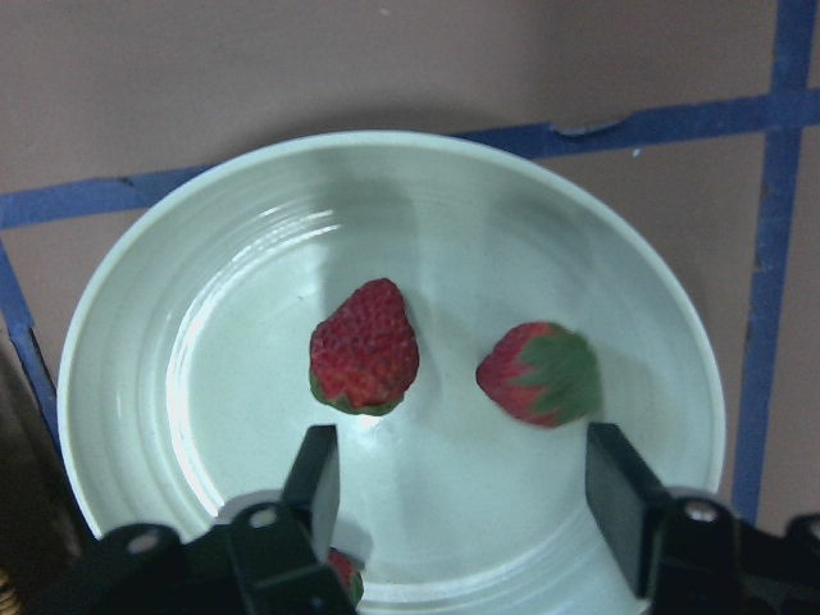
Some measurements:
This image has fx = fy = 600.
Side offset from my fingertips to the plate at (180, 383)?
left by 0.090m
How far does the hand need to go straight ahead to be even with the plate?
0.034m
